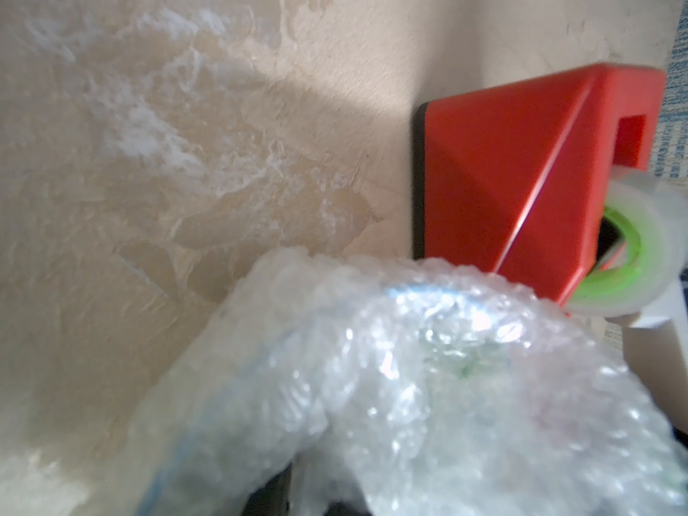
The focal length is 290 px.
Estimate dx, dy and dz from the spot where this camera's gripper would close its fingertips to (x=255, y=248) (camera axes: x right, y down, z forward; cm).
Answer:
(-2.1, -5.1, 0.4)

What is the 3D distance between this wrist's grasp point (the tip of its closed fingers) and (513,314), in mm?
72

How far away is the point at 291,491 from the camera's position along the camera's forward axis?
74 mm

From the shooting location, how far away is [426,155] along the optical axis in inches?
5.11

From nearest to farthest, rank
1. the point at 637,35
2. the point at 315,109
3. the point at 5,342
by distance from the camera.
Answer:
1. the point at 5,342
2. the point at 315,109
3. the point at 637,35

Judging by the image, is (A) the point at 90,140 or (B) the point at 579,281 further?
(B) the point at 579,281

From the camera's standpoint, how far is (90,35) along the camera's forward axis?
6.2cm

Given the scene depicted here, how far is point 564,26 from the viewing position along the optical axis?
0.604 ft

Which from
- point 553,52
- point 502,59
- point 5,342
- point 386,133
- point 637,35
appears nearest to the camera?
point 5,342

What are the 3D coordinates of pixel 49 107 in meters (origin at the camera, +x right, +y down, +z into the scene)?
(-0.070, -0.034, 0.060)

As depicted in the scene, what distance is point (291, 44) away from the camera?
3.58 inches

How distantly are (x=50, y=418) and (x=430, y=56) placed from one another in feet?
0.59

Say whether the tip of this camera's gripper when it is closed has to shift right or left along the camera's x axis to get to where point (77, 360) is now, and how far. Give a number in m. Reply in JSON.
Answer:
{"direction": "left", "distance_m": 0.066}

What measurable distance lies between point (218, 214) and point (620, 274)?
0.15m

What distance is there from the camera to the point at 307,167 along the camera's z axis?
10.4cm

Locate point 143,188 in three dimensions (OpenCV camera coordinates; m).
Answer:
(-0.057, -0.018, 0.076)

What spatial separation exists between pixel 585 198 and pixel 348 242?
8.0 centimetres

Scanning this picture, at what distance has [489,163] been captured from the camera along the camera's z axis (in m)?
0.11

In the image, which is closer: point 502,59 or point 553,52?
point 502,59

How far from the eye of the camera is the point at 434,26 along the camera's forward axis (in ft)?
0.40

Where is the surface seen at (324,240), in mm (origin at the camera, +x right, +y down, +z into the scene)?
(-9, -7, 117)

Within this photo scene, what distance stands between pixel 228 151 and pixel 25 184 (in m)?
0.05

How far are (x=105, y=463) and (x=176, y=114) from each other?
105mm

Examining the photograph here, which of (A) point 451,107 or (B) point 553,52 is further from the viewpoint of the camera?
(B) point 553,52

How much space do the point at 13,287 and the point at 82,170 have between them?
32 millimetres

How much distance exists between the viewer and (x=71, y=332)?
73 millimetres

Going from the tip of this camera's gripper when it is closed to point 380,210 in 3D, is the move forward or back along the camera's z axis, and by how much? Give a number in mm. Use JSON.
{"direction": "forward", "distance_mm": 35}
